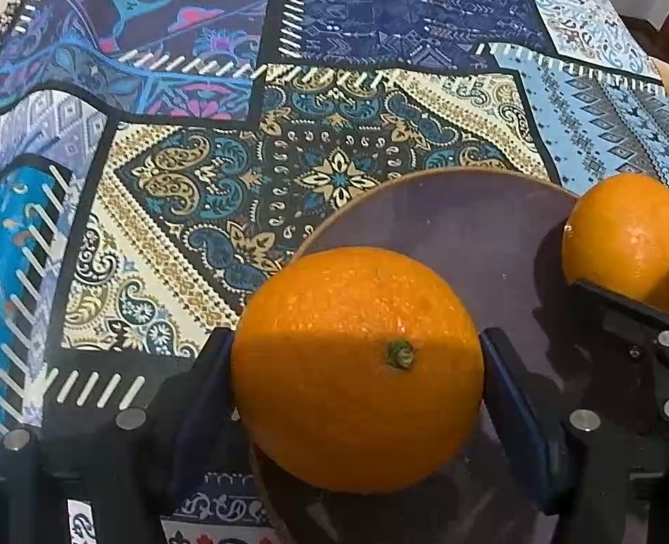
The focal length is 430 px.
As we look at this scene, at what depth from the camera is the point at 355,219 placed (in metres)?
0.162

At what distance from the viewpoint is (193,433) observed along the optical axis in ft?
0.256

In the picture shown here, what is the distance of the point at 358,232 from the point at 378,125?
0.278 feet

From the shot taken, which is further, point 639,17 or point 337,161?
point 639,17

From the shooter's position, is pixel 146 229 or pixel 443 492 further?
pixel 146 229

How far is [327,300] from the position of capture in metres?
0.095

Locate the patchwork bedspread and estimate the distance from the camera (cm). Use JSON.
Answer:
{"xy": [236, 167], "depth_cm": 19.2}

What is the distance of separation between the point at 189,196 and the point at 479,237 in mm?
127

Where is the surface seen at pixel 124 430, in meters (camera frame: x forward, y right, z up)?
(0.072, -0.041, -0.032)

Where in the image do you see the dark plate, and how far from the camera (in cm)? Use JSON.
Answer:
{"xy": [416, 222], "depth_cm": 16.7}

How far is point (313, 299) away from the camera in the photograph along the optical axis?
9.6 cm

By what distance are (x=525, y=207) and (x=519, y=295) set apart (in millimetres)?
41

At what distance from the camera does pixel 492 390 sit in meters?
0.096

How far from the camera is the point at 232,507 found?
12.4 cm

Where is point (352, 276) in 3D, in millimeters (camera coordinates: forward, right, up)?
(99, 4, -1)

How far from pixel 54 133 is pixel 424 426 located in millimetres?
193

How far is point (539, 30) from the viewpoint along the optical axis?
263 millimetres

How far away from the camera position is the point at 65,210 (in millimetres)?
160

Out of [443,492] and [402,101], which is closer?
[443,492]
